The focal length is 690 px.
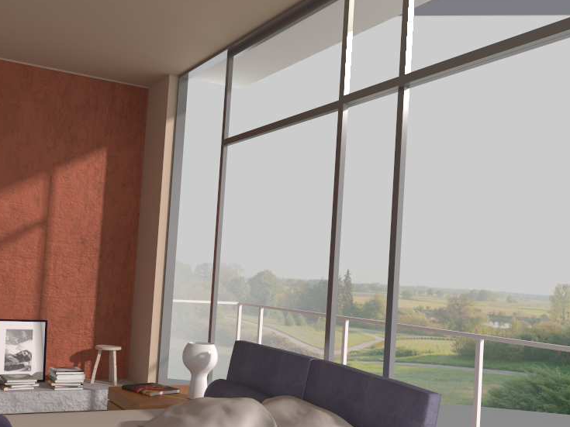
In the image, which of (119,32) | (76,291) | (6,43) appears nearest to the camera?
(119,32)

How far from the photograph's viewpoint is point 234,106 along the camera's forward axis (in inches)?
945

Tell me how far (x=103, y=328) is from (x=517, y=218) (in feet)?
59.4

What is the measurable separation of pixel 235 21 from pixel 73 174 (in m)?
2.43

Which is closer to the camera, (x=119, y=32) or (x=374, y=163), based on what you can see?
(x=119, y=32)

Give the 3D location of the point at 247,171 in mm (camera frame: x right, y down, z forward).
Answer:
(-1308, -1433, 23702)

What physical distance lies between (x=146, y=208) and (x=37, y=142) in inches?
45.7

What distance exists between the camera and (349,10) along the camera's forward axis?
4.10 metres

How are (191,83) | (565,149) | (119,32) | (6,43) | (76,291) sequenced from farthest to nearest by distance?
(191,83) → (565,149) → (76,291) → (6,43) → (119,32)

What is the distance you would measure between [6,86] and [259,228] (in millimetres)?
17366

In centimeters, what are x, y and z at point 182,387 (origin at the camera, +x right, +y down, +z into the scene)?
(-69, 117, 456)

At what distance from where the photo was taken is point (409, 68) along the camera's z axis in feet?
12.0

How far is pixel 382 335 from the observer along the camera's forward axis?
73.5ft

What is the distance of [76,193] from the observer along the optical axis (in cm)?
648

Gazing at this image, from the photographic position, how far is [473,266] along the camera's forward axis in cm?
2218

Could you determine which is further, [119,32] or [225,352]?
[225,352]

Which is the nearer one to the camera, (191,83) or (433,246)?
(433,246)

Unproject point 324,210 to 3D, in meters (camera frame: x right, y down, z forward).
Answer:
(1.33, -0.10, 23.13)

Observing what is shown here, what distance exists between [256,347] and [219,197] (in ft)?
6.44

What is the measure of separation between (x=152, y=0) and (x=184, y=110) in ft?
5.88

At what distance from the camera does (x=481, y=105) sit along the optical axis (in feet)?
74.4

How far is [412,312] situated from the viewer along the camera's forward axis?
2233 centimetres

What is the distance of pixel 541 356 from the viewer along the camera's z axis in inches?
849
